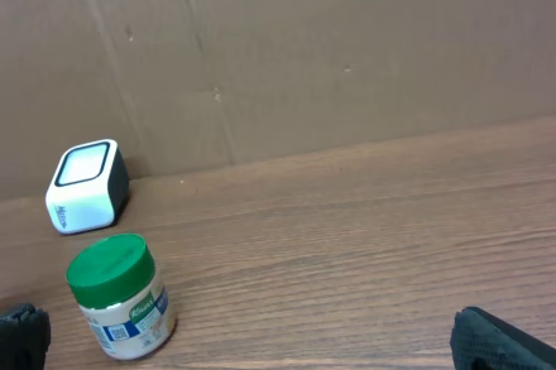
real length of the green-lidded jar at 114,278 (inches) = 4.0
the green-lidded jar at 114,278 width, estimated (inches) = 2.3
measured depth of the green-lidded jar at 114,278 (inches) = 11.9
